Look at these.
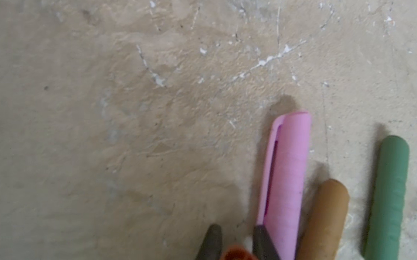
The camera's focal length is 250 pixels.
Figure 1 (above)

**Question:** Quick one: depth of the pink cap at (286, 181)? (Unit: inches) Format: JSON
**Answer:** {"result_in": 3.9}

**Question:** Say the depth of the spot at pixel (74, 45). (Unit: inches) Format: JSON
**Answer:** {"result_in": 3.8}

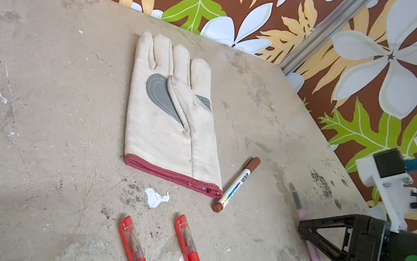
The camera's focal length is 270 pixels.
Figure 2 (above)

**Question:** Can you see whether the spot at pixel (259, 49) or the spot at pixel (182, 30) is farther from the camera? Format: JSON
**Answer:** {"result": "spot at pixel (259, 49)"}

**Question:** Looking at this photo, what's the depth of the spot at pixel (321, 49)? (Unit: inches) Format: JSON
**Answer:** {"result_in": 32.3}

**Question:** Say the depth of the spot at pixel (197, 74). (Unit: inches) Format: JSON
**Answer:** {"result_in": 17.2}

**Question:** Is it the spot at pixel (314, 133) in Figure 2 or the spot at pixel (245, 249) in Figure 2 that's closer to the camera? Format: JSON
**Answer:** {"result": "spot at pixel (245, 249) in Figure 2"}

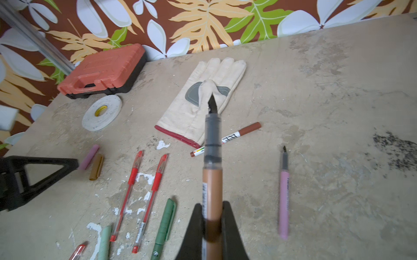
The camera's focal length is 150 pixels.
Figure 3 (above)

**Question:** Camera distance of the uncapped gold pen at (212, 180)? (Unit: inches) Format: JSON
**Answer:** {"result_in": 3.4}

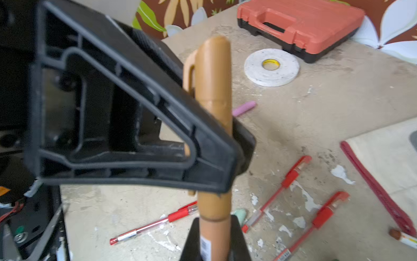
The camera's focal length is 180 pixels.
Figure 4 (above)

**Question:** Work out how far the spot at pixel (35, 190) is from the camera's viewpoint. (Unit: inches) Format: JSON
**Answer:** {"result_in": 11.9}

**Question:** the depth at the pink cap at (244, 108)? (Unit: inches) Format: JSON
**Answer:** {"result_in": 13.7}

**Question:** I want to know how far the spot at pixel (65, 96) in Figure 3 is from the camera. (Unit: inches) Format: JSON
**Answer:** {"result_in": 22.0}

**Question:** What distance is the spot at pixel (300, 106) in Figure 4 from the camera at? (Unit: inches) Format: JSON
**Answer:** {"result_in": 13.5}

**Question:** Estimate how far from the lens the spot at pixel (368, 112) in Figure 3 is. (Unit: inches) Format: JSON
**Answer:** {"result_in": 9.5}

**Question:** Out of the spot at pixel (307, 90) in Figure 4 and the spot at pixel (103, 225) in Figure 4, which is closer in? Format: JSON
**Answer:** {"result": "spot at pixel (103, 225) in Figure 4"}

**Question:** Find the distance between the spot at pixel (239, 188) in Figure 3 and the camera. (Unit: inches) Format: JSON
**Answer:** {"result_in": 9.1}

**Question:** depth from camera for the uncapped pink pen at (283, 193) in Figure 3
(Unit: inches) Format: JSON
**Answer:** {"result_in": 7.9}

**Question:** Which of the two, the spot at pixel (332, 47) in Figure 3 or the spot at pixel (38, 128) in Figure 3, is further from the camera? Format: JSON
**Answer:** {"result": "spot at pixel (38, 128) in Figure 3"}

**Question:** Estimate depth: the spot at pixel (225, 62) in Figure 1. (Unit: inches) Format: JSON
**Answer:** {"result_in": 4.3}

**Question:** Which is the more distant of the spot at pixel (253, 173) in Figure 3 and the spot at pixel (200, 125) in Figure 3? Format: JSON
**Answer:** {"result": "spot at pixel (200, 125) in Figure 3"}

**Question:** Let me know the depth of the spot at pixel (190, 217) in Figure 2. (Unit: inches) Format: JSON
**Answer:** {"result_in": 11.3}

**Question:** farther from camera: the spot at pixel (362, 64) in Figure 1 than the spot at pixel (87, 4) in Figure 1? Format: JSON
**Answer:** {"result": true}

